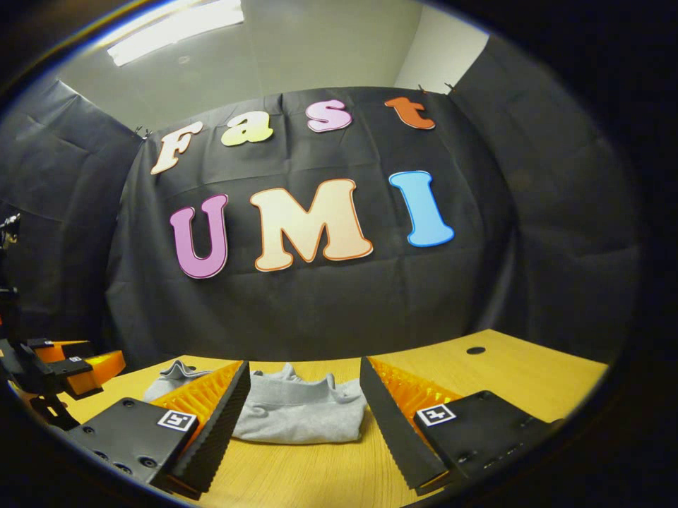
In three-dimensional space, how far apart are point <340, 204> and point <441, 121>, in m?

0.751 m.

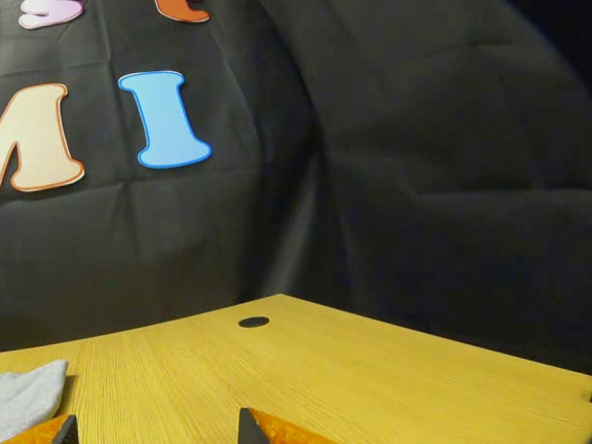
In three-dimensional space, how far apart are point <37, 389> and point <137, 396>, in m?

0.145 m.

